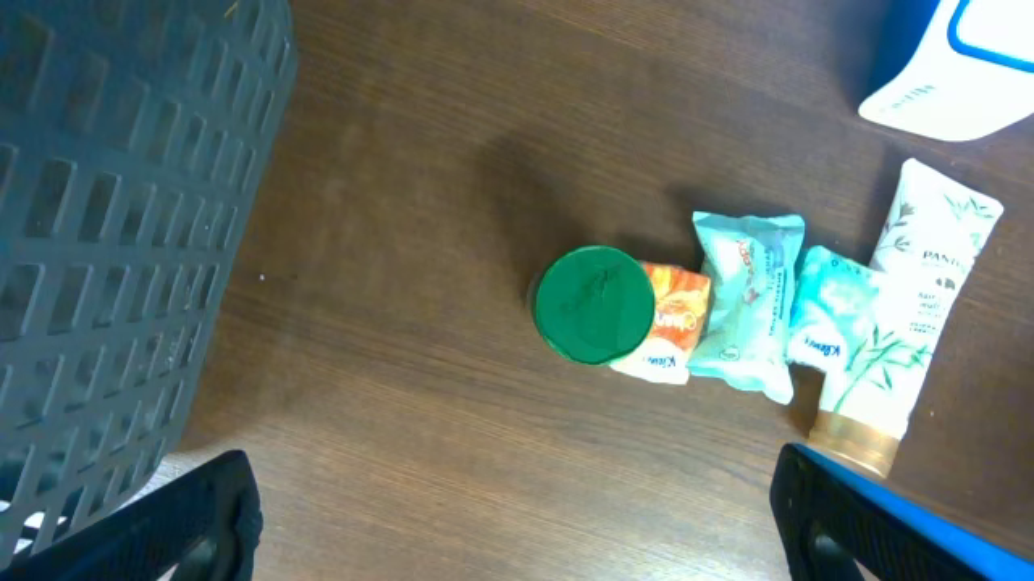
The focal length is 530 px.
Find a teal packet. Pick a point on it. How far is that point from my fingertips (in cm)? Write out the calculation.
Where the fingertips would meet: at (513, 477), depth: about 9.5 cm
Teal packet: at (752, 244), depth: about 33.8 cm
Ahead = object depth - fingertip depth = 33.8 - 9.5 = 24.3 cm
Right of the fingertips: about 15.1 cm
Down from the fingertips: about -6.4 cm
Straight-line distance = sqrt(ahead^2 + right^2 + down^2) = sqrt(24.3^2 + 15.1^2 + (-6.4)^2) = 29.3 cm
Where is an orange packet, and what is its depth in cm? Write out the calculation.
Location: (655, 363)
Opposite edges: (647, 380), (681, 268)
Apparent span = sqrt((681 - 647)^2 + (380 - 268)^2) = 117 px
Physical span: about 7.8 cm
Depth = focal length * physical span / apparent span = 530 * 7.8 / 117 = 35.3 cm
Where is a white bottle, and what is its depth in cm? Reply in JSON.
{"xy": [957, 96], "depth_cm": 32.4}
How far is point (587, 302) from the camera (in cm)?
28.3
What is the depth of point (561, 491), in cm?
37.2
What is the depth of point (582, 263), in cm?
28.2
